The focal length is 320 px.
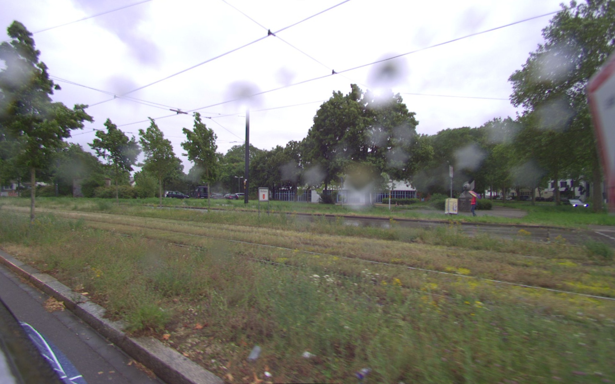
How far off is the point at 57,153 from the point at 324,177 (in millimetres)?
28882

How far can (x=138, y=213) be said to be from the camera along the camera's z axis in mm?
20873

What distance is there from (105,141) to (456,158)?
4721cm

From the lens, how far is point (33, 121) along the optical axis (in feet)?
31.8

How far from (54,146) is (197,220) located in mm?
7855

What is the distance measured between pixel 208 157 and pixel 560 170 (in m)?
37.4

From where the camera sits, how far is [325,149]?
34.3 m

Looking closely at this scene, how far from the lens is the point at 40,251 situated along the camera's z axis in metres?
6.79

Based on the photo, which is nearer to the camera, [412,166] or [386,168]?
[386,168]

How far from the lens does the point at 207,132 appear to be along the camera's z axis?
1997cm

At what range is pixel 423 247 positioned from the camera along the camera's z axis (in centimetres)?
859

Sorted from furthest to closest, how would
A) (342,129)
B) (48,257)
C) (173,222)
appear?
(342,129), (173,222), (48,257)

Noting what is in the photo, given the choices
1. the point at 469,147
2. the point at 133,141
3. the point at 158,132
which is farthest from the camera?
the point at 469,147

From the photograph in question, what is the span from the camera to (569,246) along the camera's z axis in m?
8.21

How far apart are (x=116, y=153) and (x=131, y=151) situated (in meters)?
1.43

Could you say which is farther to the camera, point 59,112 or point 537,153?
point 537,153

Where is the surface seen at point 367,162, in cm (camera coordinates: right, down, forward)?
(609, -261, 3003)

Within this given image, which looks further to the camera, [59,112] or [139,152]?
[139,152]

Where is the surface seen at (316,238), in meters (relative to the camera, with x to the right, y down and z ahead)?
(0.44, 1.50, 10.37)

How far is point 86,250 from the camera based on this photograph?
6518 millimetres

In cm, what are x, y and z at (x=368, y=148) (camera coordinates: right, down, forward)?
(675, -423, 3270)

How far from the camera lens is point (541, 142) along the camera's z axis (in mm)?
29487

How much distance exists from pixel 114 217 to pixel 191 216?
510cm
